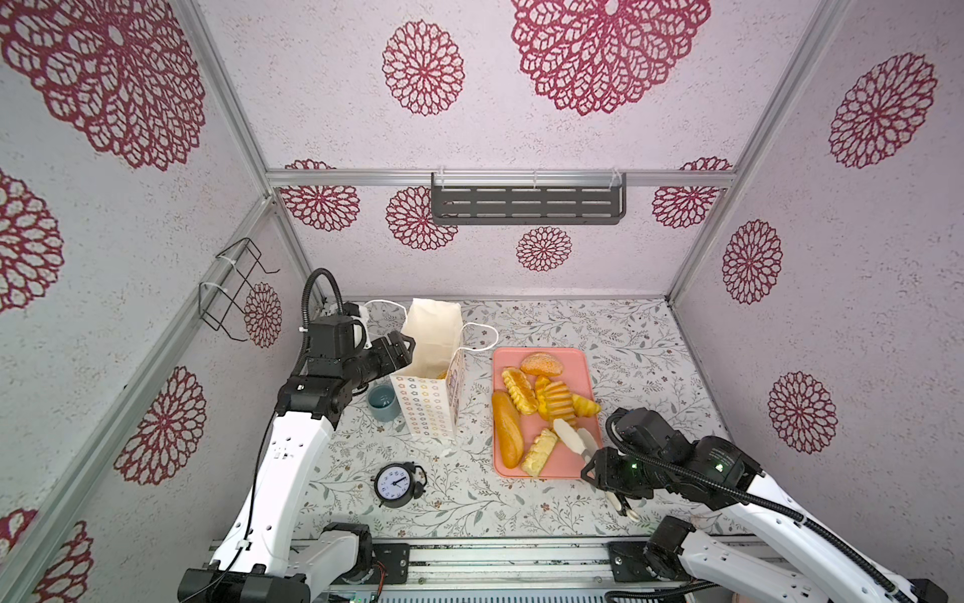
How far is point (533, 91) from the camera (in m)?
0.813
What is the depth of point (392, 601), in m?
0.721
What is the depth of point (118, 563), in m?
0.586
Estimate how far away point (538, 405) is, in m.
0.951
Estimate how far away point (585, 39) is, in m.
0.745
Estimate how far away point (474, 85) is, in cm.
80.4
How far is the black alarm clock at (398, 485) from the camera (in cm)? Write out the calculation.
Edges: (398, 463), (398, 507)
Real size ≈ 9.3 cm
Size in pixels = 507 − 463 = 44 px
Focal length ≈ 370 px
Depth = focal length × real size / size in pixels = 370 × 9.3 / 44 = 78.2 cm
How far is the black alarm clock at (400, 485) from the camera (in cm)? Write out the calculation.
Edges: (375, 485), (425, 485)
Real size ≈ 11.0 cm
Size in pixels = 425 − 375 = 50 px
Depth = focal length × real size / size in pixels = 370 × 11.0 / 50 = 81.4 cm
